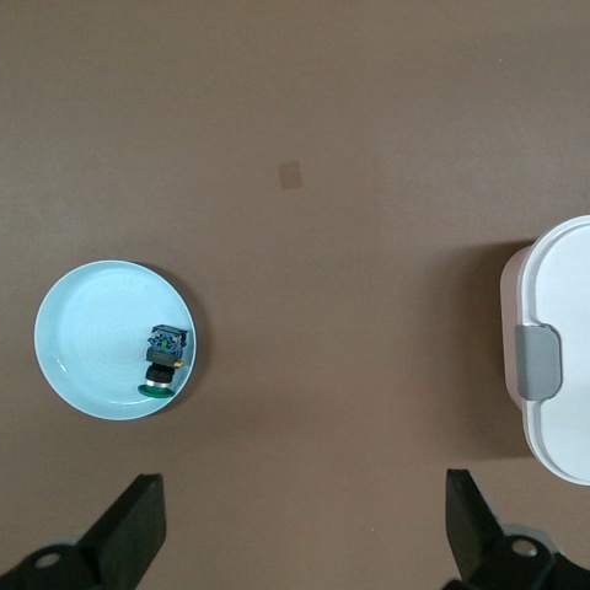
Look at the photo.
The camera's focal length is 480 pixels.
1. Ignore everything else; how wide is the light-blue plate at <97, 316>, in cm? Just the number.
18.3
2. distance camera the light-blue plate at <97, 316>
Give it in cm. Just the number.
55.4
